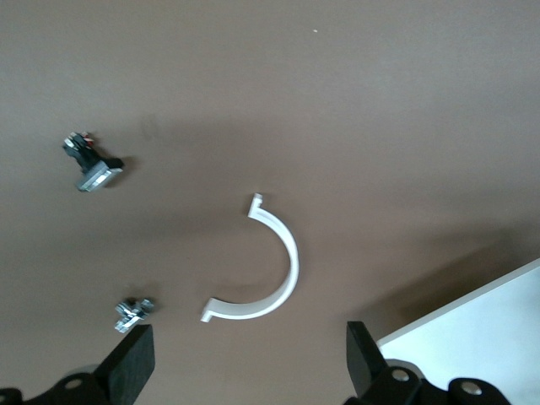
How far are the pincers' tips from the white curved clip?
0.313m
